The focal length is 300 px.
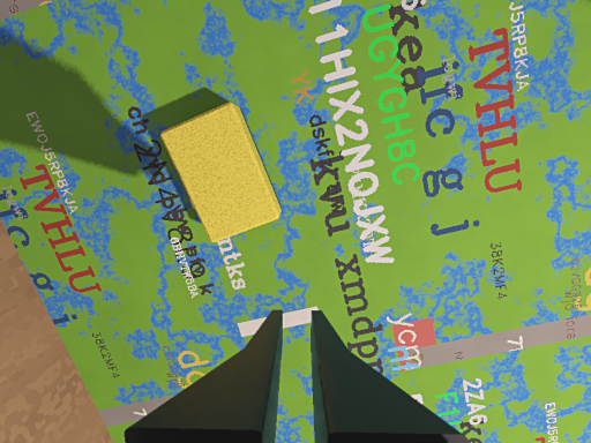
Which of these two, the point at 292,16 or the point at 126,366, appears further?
the point at 126,366

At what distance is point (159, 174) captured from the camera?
0.798ft

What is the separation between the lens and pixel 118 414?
1.000ft

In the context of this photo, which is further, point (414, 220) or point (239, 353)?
point (414, 220)

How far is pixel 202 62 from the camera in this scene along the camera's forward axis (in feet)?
0.726

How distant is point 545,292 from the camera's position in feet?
0.830

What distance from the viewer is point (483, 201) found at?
237mm

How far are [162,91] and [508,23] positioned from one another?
252 mm

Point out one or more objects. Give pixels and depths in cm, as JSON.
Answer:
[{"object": "sponge", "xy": [223, 172], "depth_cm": 21.2}]

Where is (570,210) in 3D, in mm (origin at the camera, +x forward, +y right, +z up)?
(236, 216, 9)

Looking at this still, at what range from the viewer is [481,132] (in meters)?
0.225

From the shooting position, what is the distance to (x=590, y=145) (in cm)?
22.4

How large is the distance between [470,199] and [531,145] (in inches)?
2.23

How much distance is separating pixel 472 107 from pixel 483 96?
0.010 metres

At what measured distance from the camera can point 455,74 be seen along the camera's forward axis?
21.6 cm

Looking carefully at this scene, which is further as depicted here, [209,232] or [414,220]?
[414,220]

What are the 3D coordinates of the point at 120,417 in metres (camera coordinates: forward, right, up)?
(0.306, -0.178, -0.199)

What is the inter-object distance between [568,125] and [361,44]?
0.163 m
